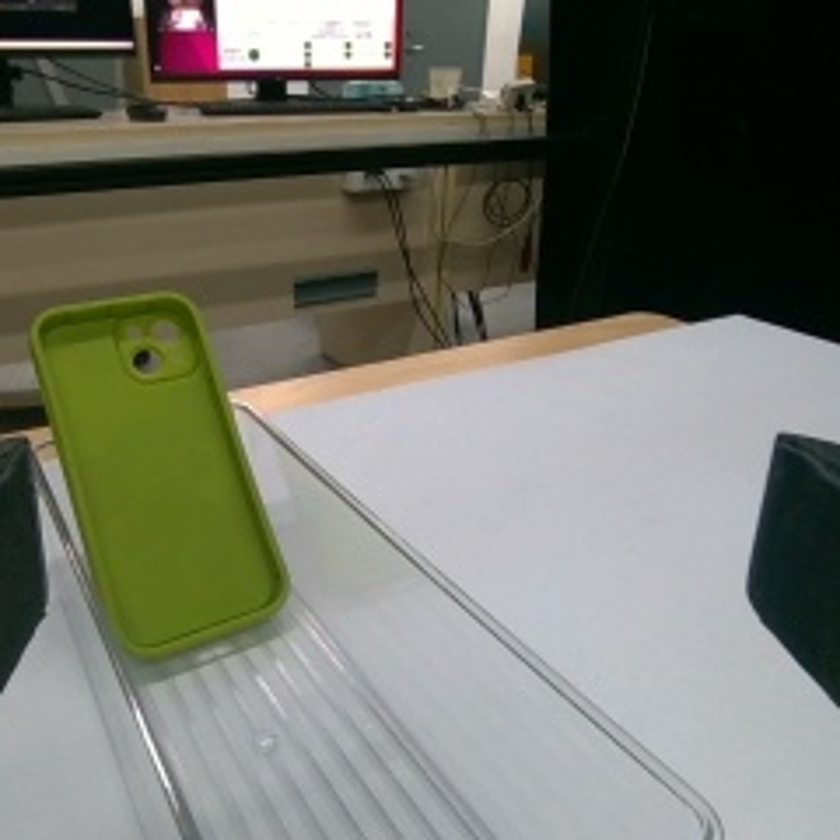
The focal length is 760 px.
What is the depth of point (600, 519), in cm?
39.5
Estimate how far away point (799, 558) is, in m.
0.084
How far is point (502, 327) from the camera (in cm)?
193.3
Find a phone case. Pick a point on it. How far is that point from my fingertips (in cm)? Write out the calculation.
Where the fingertips would meet: pixel (378, 469), depth ≈ 11.4 cm
Phone case: pixel (190, 579), depth ≈ 31.1 cm
Forward = object depth − fingertip depth = 31.1 − 11.4 = 19.7 cm
Right of the fingertips ≈ -6.0 cm
Down from the fingertips ≈ 5.8 cm
Total distance = √(forward² + right² + down²) = √(19.7² + (-6.0)² + 5.8²) = 21.4 cm
